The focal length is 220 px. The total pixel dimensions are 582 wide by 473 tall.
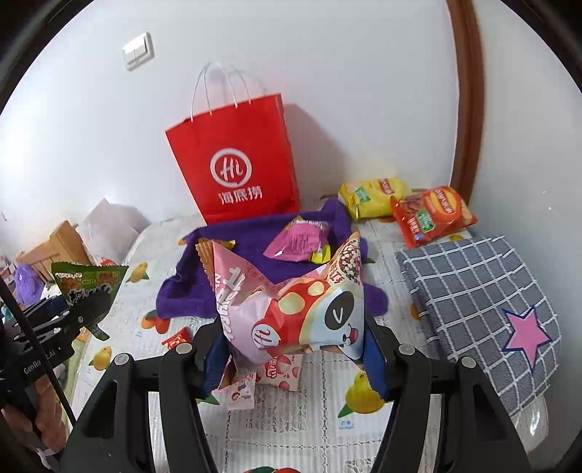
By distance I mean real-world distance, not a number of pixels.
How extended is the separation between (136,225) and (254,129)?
565mm

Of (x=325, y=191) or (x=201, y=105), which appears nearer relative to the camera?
(x=201, y=105)

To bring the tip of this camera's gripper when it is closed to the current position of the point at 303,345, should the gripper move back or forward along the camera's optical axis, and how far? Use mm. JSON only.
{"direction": "back", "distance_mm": 51}

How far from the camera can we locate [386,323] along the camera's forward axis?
0.29 meters

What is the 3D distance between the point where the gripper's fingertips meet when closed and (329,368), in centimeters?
18.5

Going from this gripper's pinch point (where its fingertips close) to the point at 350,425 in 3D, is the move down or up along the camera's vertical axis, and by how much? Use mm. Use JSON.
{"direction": "down", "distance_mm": 174}

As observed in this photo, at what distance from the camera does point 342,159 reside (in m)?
0.52

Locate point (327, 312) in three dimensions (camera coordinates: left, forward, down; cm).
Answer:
(-1.1, 7.8, 2.3)

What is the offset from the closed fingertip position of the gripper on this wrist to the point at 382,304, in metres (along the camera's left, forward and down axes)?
(-0.129, 0.180, 0.049)

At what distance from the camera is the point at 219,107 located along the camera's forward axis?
1.379 ft

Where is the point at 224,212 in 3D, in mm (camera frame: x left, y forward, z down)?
(159, 481, -79)

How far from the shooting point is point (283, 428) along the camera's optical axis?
0.673ft

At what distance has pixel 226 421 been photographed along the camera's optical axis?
21.5 cm

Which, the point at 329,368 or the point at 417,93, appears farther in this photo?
the point at 417,93

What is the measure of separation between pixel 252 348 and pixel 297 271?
30.8cm

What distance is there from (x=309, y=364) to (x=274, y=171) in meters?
0.34

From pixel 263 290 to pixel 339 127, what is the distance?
492 mm

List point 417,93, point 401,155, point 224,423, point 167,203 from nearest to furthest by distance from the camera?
1. point 224,423
2. point 417,93
3. point 401,155
4. point 167,203

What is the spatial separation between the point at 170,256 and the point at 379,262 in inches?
18.36

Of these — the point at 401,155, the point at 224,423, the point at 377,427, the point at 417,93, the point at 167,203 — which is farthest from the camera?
the point at 167,203

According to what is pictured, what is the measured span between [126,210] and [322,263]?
674mm

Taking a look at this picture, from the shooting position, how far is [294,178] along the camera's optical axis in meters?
0.47

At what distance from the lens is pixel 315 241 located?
0.37 metres

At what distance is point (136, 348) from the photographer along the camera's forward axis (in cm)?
30.5

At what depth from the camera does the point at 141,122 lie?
1.357 ft

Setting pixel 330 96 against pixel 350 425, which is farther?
pixel 330 96

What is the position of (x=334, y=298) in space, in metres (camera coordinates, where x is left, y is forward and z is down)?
(-0.014, 0.079, 0.019)
